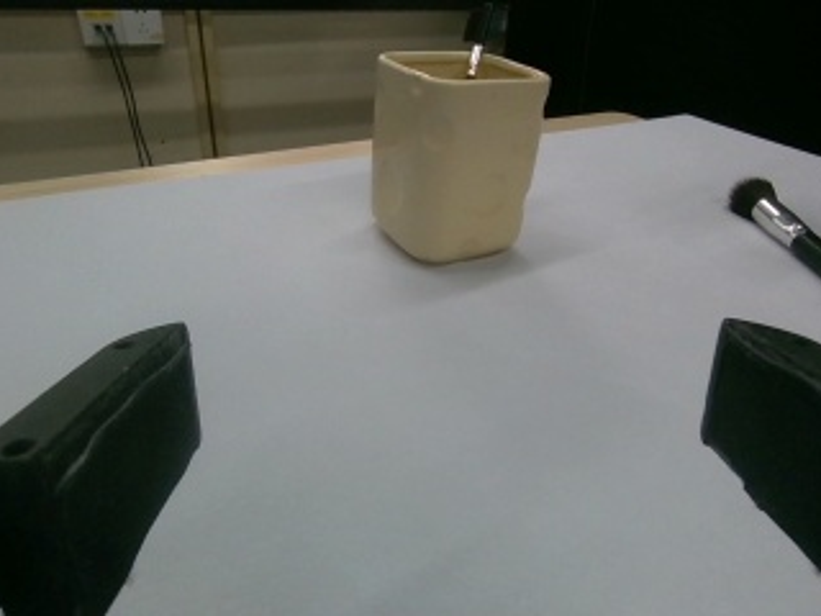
the cup length estimate - 13.6 centimetres
estimated width of the cup - 9.4 centimetres
